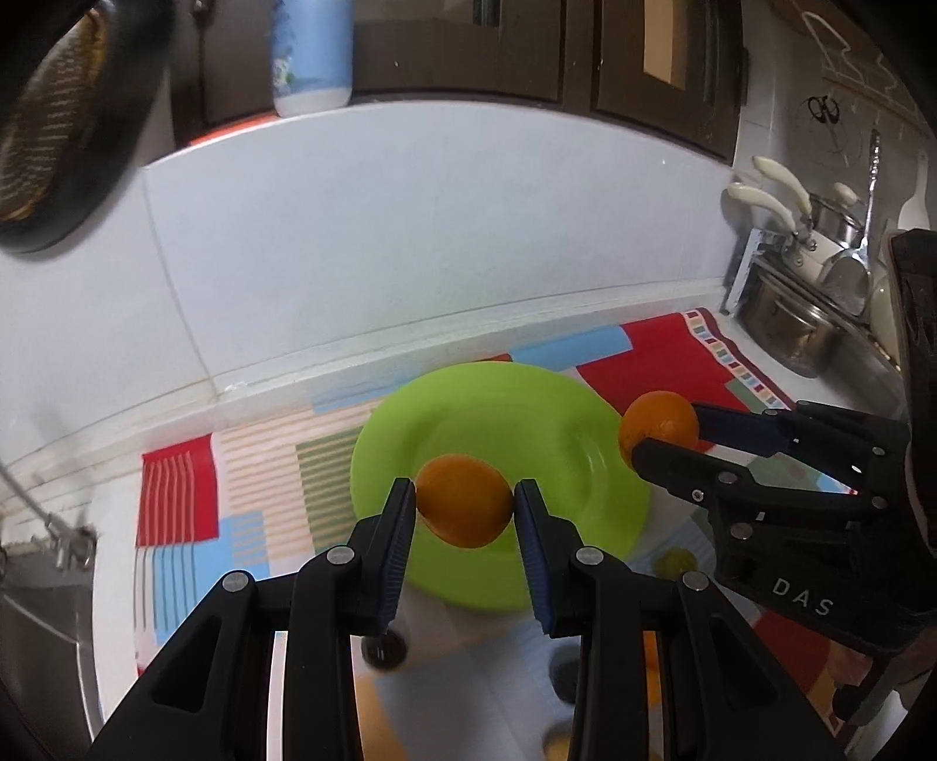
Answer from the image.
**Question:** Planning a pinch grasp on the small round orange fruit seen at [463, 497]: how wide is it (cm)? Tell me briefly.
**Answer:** My estimate is 3.5 centimetres.

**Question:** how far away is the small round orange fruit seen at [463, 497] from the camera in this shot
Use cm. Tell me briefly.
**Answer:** It's roughly 11.1 centimetres from the lens.

